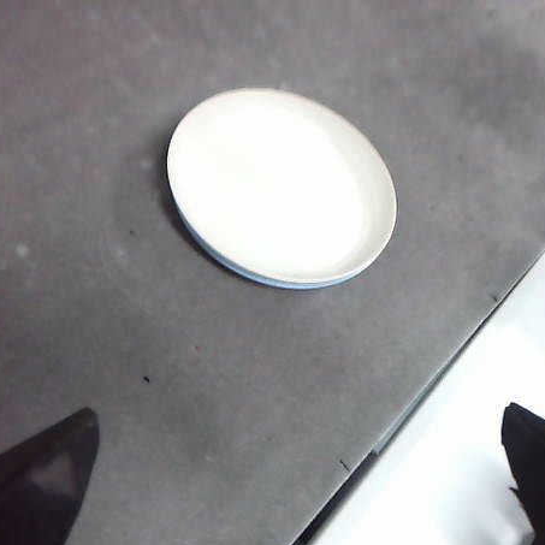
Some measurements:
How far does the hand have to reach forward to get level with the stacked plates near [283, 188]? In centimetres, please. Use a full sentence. To be level with the stacked plates near [283, 188], the gripper must still advance 39.7 centimetres.
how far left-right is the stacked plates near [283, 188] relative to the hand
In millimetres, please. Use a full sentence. Centering the tool tip on the stacked plates near [283, 188] calls for a sideways translation of 19 millimetres to the left.
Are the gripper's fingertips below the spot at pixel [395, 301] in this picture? Yes.
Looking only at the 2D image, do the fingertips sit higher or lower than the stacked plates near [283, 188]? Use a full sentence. The fingertips are lower in the 2D image.
